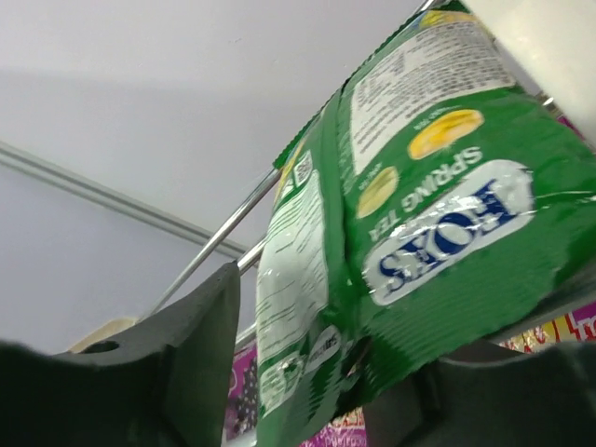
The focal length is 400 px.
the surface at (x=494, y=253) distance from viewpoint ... 7.8 cm
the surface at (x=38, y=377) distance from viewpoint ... 4.0 cm
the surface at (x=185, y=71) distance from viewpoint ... 48.9 cm
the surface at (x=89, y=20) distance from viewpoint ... 45.3 cm
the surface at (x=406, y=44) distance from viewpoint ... 14.6 cm
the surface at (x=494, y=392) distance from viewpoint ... 4.6 cm
